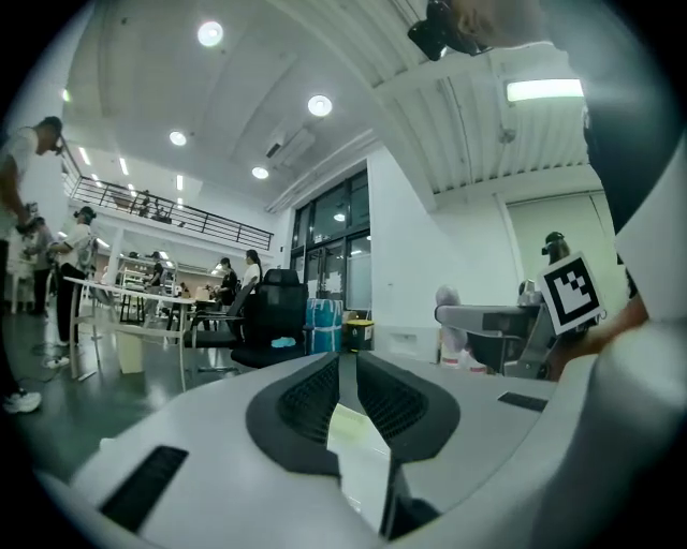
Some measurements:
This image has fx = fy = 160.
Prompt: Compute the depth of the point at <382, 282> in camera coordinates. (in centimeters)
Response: 275.0 cm.

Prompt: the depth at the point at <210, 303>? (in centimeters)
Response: 221.3 cm.

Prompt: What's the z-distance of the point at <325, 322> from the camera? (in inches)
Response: 89.6 in.

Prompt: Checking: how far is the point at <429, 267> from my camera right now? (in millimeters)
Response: 2277 mm.

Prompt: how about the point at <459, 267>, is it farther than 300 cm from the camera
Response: Nope.

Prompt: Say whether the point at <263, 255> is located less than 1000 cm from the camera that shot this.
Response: Yep.

